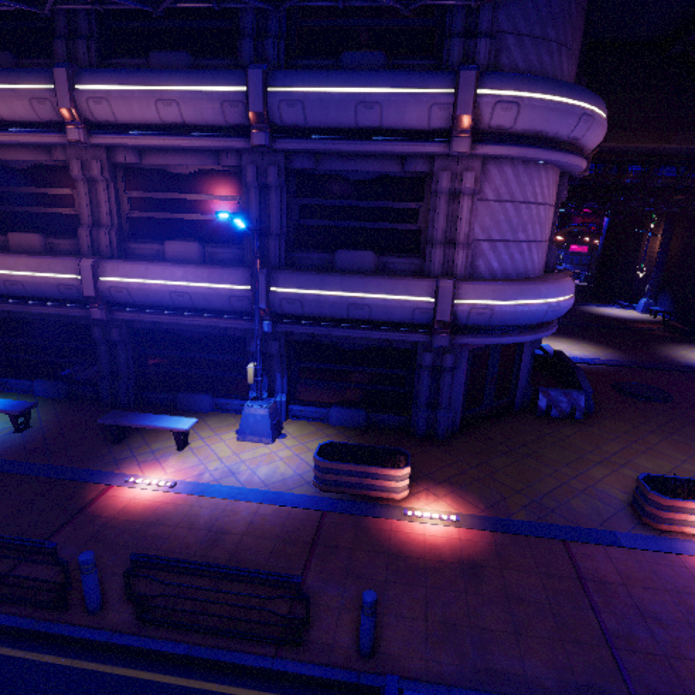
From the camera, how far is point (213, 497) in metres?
10.1

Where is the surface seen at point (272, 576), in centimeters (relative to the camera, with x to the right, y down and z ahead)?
(-106, 325, 636)

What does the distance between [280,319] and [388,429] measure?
464cm

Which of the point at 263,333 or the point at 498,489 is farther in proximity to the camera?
the point at 263,333

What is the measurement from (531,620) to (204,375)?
36.4 ft

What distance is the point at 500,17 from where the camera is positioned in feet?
34.7

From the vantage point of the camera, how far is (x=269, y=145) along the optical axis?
1127cm

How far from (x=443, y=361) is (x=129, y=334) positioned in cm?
960

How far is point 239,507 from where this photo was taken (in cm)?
985

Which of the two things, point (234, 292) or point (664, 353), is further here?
point (664, 353)

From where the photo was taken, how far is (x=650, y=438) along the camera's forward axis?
13.8m

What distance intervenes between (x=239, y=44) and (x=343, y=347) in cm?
813

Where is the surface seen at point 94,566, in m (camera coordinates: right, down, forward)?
(-3.89, 3.38, 6.96)

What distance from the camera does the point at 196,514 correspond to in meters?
9.57

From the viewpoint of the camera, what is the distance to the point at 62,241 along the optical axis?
13743 mm

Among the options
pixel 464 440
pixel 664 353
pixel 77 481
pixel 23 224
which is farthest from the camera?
pixel 664 353

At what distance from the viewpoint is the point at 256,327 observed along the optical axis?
12.2 metres

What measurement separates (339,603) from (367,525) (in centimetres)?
208

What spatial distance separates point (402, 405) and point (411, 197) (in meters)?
6.00

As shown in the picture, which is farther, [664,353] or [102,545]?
[664,353]

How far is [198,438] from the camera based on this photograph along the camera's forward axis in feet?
42.1

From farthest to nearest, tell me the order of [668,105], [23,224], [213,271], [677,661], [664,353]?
[664,353], [668,105], [23,224], [213,271], [677,661]

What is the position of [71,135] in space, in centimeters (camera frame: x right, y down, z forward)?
(-707, -543, 1188)
